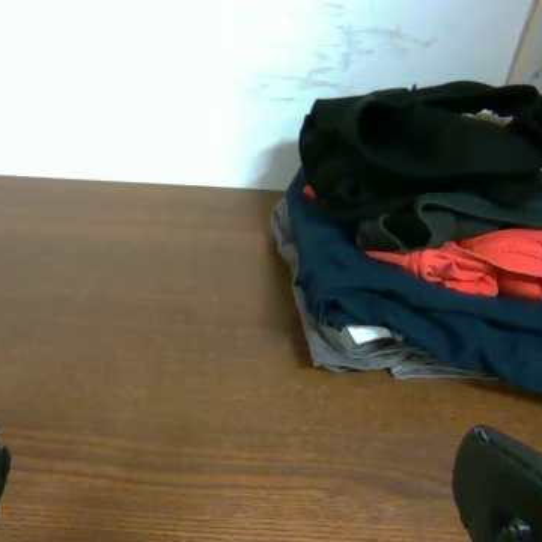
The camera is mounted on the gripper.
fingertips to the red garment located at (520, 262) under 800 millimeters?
Yes
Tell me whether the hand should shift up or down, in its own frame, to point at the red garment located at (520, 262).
Down
